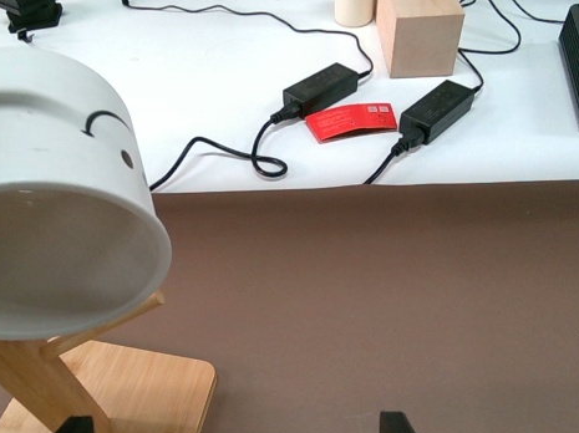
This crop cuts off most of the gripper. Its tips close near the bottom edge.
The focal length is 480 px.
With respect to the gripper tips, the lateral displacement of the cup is 9.0cm left.
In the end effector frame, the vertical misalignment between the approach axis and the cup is 7.4cm up.
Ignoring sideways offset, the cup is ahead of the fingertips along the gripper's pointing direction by 3.3cm.
